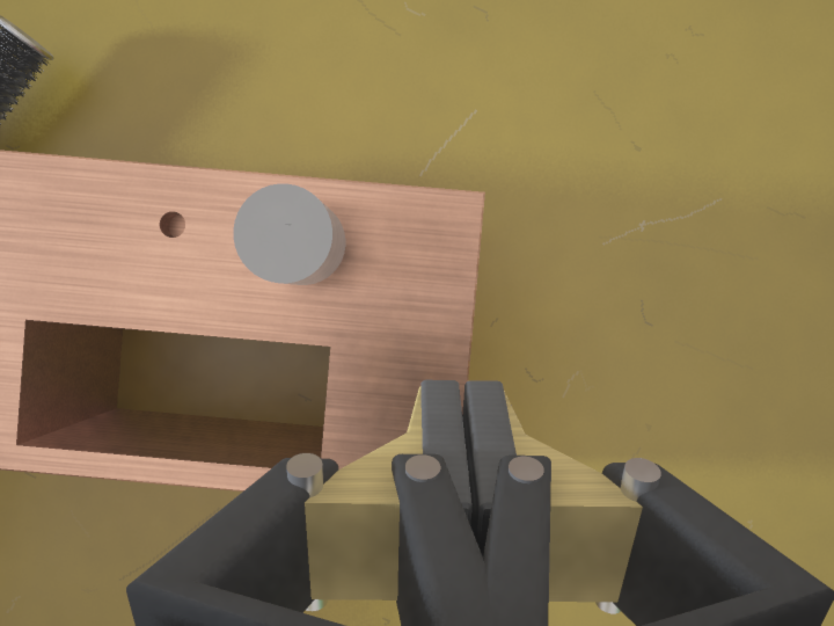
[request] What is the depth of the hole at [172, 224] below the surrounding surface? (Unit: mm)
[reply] 7
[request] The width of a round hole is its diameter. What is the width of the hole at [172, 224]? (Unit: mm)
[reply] 7
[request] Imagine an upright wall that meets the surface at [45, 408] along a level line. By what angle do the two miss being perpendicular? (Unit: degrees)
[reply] 90
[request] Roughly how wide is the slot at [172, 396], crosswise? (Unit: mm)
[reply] 33
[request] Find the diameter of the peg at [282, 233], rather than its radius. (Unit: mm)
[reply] 22
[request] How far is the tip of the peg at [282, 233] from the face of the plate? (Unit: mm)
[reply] 26
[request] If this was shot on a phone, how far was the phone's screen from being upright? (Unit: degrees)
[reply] 88
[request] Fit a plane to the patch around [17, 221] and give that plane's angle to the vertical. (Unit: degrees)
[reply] 90
